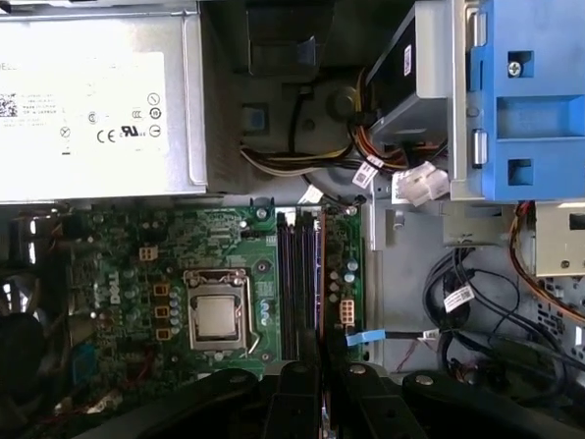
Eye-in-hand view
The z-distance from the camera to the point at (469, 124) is 16.5 cm.
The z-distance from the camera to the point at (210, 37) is 18.7 cm.
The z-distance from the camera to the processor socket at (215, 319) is 31.1 cm.
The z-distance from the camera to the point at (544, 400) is 26.6 cm.
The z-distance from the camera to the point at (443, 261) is 32.4 cm.
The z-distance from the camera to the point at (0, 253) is 23.5 cm.
